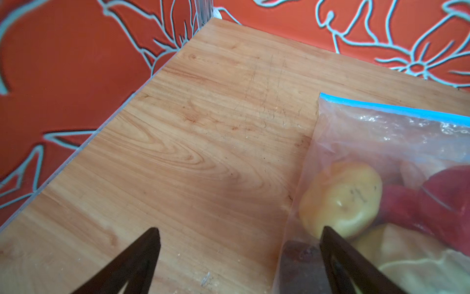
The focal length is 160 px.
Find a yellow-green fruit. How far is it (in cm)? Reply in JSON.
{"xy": [341, 201], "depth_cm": 15.1}
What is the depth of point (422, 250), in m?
0.11
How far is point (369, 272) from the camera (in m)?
0.07
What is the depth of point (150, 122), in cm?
25.6
